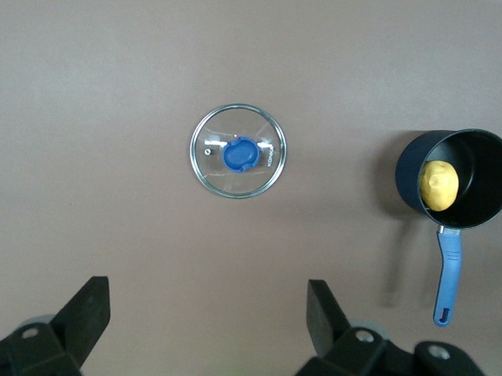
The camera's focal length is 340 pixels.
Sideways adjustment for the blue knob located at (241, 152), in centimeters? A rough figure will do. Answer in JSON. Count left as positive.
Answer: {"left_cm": -3}
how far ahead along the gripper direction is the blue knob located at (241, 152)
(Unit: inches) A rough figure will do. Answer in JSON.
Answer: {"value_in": 16}
